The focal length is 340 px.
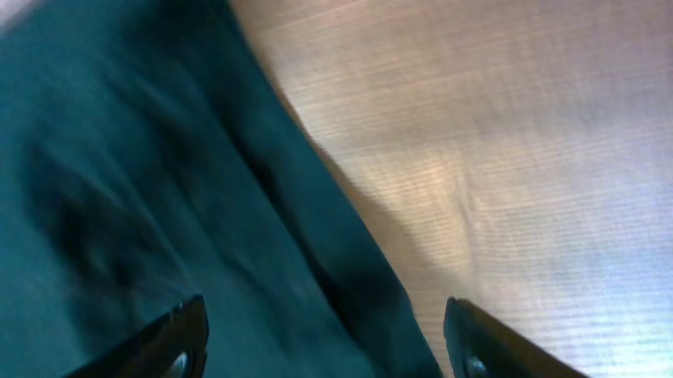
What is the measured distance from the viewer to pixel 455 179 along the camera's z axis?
0.139 meters

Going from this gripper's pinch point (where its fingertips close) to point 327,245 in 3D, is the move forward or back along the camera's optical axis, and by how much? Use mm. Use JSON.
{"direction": "forward", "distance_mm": 58}

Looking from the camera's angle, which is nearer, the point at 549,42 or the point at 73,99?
the point at 549,42

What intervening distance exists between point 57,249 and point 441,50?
22.2 centimetres

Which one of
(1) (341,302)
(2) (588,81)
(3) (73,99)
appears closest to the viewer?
(2) (588,81)

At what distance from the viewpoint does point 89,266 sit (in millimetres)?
185

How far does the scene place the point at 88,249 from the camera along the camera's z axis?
184 mm

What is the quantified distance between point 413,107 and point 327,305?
3.72 inches

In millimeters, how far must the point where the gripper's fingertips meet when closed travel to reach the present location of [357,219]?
59

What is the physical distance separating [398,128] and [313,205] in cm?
4.9

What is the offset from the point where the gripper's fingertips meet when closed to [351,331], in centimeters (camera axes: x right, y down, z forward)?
(0.9, 3.0, 5.9)

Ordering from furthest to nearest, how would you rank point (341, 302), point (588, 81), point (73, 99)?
point (73, 99) → point (341, 302) → point (588, 81)

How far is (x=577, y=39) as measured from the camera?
0.124 m

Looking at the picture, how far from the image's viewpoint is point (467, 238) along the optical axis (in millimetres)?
140

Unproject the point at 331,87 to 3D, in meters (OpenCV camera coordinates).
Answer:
(-0.001, -0.044, 0.148)

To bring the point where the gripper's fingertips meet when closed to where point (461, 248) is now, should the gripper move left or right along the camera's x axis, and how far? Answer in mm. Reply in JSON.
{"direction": "right", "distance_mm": 53}

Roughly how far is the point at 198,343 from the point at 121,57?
0.148 metres

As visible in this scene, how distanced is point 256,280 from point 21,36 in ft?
0.604

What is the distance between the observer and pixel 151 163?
0.169 meters

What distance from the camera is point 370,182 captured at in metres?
0.148

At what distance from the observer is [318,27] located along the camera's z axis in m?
0.148

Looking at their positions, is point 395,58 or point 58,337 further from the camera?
point 58,337

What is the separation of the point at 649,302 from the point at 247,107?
179 mm

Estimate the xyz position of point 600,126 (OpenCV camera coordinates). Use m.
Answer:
(0.099, -0.023, 0.125)

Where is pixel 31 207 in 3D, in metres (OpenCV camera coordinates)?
(-0.169, 0.011, 0.188)

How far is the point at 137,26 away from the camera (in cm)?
16.2
